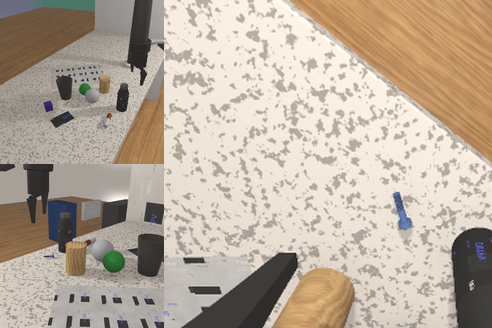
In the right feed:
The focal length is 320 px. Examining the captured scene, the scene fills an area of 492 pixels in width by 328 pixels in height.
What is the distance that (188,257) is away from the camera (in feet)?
1.09

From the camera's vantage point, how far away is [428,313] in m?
0.28

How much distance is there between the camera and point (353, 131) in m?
0.25

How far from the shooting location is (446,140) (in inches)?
8.99

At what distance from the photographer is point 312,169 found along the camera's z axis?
270 millimetres

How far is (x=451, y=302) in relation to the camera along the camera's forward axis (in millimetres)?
269

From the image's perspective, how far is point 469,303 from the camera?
0.17 meters
